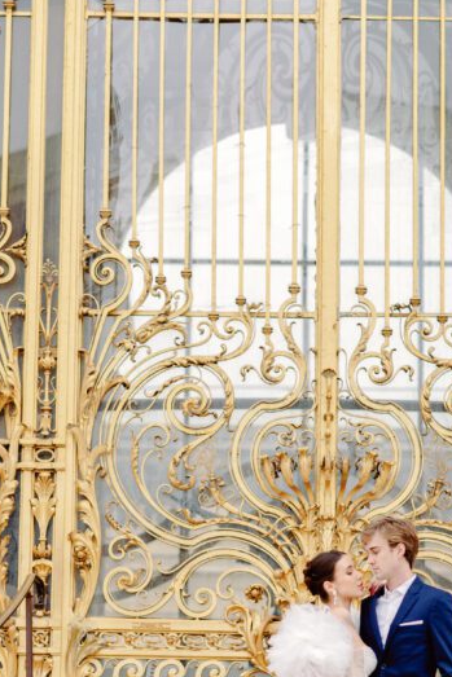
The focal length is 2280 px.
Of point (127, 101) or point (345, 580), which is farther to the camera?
point (127, 101)

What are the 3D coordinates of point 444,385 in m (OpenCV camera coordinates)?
(1.09, 0.23, 11.31)

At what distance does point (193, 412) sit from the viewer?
37.1 feet

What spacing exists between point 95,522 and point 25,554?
375 mm

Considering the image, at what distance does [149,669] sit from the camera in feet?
36.2

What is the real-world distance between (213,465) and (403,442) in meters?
0.95

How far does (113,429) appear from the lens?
37.1ft

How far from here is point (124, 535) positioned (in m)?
11.2

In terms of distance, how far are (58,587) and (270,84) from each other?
2.80 m

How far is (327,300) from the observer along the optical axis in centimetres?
1138

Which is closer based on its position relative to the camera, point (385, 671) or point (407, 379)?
point (385, 671)

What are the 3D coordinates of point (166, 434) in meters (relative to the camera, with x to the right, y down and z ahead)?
(-0.30, 0.48, 11.31)

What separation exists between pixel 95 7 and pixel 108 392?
2.04 m

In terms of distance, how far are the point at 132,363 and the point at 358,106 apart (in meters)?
1.76

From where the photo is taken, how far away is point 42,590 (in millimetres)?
10939

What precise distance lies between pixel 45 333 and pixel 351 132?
187 cm

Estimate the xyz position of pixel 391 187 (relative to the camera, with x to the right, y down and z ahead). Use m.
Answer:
(0.84, -0.77, 11.58)

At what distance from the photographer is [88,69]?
11.7 metres

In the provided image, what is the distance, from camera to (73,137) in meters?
11.6

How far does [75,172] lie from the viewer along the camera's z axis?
1155 centimetres

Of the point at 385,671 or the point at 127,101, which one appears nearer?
the point at 385,671
